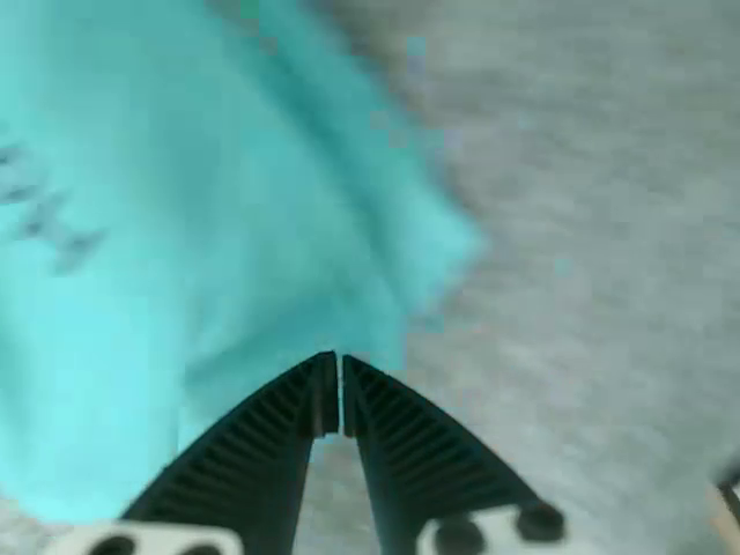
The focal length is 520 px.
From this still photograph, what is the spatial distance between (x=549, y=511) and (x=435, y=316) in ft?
0.284

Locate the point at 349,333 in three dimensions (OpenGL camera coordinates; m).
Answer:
(-0.006, -0.017, -0.162)

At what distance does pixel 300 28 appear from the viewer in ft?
0.436

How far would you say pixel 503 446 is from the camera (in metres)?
0.177

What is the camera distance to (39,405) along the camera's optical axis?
6.50 inches

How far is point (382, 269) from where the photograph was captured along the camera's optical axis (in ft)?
0.511

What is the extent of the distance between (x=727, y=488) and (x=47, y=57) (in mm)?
248

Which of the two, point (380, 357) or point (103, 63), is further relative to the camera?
point (380, 357)

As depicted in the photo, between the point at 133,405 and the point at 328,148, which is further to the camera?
the point at 133,405

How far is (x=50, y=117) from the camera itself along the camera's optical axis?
13.5 cm

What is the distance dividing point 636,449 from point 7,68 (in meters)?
0.217

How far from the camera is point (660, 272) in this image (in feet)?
0.507

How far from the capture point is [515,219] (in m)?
0.150

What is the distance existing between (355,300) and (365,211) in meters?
0.028

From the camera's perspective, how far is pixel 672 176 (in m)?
0.145

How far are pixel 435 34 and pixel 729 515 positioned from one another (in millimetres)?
193

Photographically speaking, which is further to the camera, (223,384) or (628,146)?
(223,384)

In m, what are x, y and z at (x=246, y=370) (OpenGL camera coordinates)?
(-0.038, -0.029, -0.163)

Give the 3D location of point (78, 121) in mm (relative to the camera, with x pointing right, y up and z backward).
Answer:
(-76, 41, -137)

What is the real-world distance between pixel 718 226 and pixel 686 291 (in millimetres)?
21

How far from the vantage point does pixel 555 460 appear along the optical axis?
179mm
